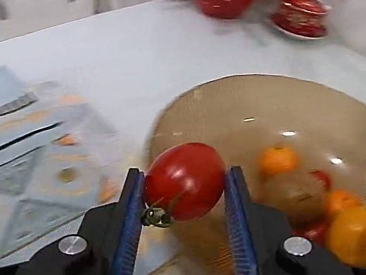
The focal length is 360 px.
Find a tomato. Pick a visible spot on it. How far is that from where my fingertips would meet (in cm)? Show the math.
Where the fingertips would meet: pixel (181, 185), depth ≈ 13.1 cm
Tomato: pixel (186, 187), depth ≈ 10.5 cm
Forward = object depth − fingertip depth = 10.5 − 13.1 = -2.6 cm
Right of the fingertips ≈ 0.1 cm
Down from the fingertips ≈ -0.6 cm
Distance = √(forward² + right² + down²) = √((-2.6)² + 0.1² + (-0.6)²) = 2.7 cm
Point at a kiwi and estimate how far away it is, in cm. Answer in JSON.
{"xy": [293, 195], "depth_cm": 27.7}
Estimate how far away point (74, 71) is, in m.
0.488
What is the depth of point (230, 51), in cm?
59.5
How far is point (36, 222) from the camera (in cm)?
26.6
